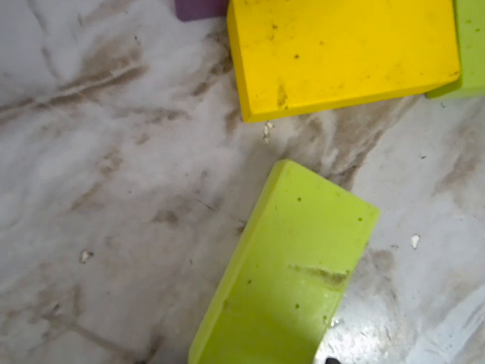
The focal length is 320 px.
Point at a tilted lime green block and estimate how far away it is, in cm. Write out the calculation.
Pixel: (282, 288)
Endpoints: (228, 264), (334, 313)
Size in pixels = √((334 − 228)² + (313 − 264)²) = 117 px
Physical size ≈ 3.1 cm
Depth = focal length × physical size ÷ size in pixels = 320 × 3.1 ÷ 117 = 8.5 cm
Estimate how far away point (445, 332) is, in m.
0.11
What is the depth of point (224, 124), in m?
0.10
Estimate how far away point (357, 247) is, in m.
0.09
